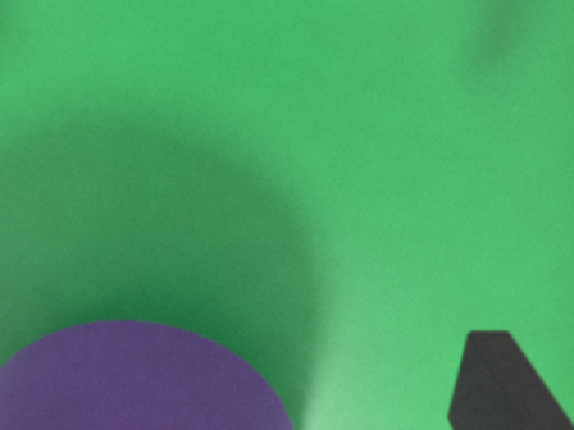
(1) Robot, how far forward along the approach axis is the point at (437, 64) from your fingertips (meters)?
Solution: Estimated 0.049 meters.
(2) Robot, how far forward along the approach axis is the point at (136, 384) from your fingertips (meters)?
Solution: Estimated 0.020 meters.
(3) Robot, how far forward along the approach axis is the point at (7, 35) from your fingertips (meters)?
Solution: Estimated 0.052 meters.
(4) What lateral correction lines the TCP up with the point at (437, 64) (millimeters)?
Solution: That's 49 millimeters to the right.
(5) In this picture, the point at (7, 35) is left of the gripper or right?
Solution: Left for the point at (7, 35).
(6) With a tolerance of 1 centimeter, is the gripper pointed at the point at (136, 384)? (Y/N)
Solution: N.
